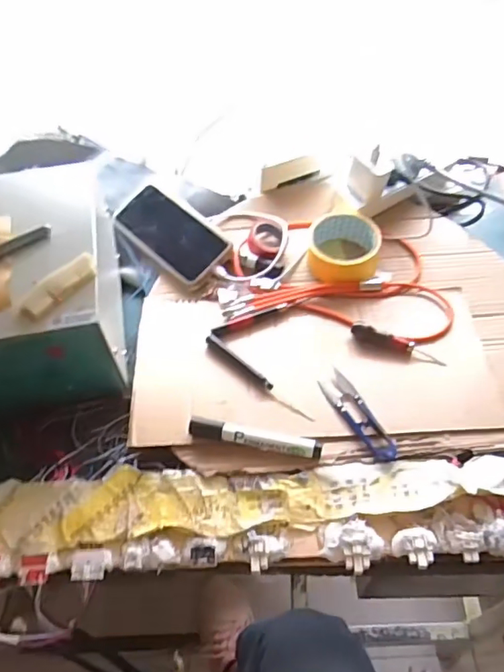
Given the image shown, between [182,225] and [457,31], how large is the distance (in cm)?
63.6

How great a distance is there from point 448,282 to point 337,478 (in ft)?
1.004

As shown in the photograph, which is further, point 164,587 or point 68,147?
point 164,587

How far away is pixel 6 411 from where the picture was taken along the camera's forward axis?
1.805 feet

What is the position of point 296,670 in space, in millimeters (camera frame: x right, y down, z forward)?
(43, 320, 488)

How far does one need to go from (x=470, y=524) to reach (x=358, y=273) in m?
0.329

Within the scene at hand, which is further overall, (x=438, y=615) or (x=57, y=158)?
(x=438, y=615)

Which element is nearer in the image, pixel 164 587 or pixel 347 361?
pixel 347 361

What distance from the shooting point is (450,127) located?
1.026 metres

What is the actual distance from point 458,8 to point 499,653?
1.253 metres

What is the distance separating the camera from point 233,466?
1.672ft

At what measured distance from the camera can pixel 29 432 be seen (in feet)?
1.868

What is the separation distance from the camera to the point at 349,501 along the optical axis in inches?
18.96

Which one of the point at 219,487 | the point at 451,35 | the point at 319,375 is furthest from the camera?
the point at 451,35

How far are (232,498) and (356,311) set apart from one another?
273 millimetres

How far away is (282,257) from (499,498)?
0.377 meters

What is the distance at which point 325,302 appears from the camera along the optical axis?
64.3cm

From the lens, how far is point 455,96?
0.999 meters

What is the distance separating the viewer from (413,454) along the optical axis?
20.02 inches

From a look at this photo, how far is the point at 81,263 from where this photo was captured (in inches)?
20.54

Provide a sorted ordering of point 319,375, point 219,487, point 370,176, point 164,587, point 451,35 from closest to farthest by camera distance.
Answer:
1. point 219,487
2. point 319,375
3. point 370,176
4. point 451,35
5. point 164,587

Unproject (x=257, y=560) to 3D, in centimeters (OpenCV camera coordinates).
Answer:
(0.5, 19.3, 44.5)

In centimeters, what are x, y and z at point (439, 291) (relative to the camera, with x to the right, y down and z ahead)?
(22.9, -5.4, 64.7)
